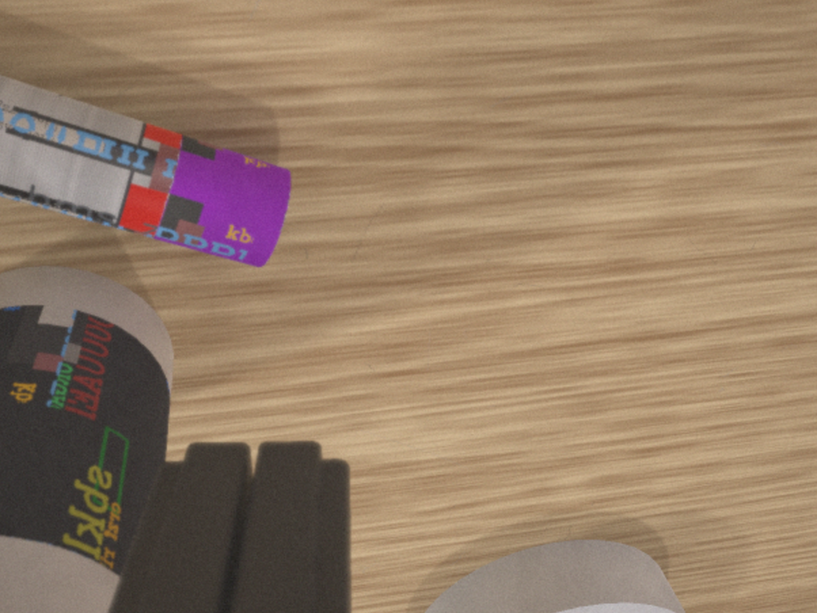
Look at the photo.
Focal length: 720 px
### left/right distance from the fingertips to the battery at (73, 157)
About 3.8 cm left, I think.

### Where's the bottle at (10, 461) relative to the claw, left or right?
The bottle at (10, 461)? left.

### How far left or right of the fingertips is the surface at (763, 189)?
From here, 11.2 cm right.

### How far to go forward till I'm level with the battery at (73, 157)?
Still 6.3 cm.

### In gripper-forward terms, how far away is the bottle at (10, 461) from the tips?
Approximately 3.0 cm.

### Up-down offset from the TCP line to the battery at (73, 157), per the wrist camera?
2.2 cm up in the tool frame.

